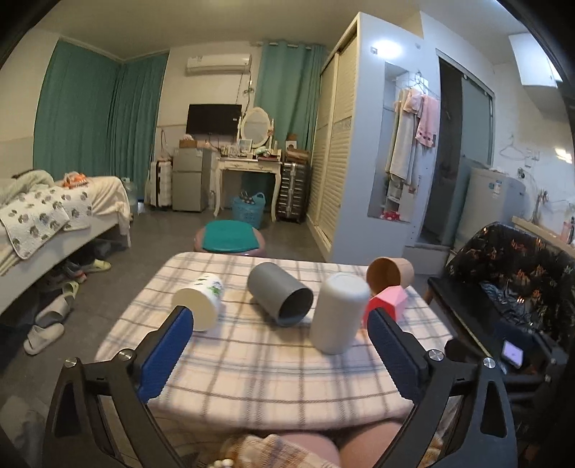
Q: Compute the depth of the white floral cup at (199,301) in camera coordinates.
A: approx. 11.0 in
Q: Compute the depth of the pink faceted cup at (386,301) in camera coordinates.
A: approx. 12.1 in
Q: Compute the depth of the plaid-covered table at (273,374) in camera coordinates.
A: approx. 9.6 in
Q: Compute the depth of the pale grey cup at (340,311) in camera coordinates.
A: approx. 10.2 in
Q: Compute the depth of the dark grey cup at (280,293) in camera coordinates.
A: approx. 12.3 in
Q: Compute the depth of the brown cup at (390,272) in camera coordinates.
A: approx. 18.4 in
